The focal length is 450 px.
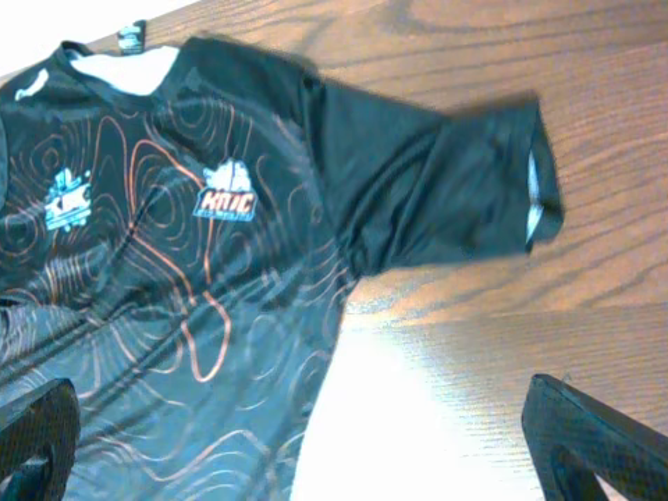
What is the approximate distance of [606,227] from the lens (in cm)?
36.0

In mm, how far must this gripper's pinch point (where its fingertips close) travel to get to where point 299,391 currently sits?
342

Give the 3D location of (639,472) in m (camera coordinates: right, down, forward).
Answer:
(0.044, 0.032, 0.068)

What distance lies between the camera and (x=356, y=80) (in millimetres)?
412

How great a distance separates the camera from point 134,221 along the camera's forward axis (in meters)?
0.472

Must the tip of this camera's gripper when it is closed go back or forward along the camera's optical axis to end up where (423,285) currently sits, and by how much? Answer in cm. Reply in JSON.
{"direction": "forward", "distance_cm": 30.0}

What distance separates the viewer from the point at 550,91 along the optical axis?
37.1cm

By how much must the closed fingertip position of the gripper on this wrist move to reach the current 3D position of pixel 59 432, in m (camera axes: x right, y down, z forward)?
(-0.046, 0.001, -0.010)

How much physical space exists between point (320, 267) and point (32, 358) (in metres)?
0.374

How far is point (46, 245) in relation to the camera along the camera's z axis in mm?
505

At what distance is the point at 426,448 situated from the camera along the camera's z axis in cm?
39.1

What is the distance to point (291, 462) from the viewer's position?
1.384 feet

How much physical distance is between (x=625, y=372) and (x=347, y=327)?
0.707 ft

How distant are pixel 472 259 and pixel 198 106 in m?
0.305

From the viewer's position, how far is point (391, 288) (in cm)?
40.1

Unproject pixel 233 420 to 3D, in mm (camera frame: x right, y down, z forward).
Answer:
(-100, 168, 439)

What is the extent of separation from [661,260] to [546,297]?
8.2 cm

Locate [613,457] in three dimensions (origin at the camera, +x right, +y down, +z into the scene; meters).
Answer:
(0.043, 0.032, 0.073)

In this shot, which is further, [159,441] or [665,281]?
[159,441]

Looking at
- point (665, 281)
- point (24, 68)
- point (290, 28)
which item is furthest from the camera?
point (24, 68)

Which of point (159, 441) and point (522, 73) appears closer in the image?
point (522, 73)

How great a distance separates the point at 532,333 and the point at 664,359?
8.9cm

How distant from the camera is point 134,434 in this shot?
1.537 feet

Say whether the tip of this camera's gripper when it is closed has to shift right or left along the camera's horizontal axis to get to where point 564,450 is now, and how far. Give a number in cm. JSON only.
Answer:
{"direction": "right", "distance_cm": 5.0}

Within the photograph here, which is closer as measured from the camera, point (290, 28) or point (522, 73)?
point (522, 73)

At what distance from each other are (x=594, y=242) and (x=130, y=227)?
43.6 cm

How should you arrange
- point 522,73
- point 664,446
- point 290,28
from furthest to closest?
point 290,28 → point 522,73 → point 664,446
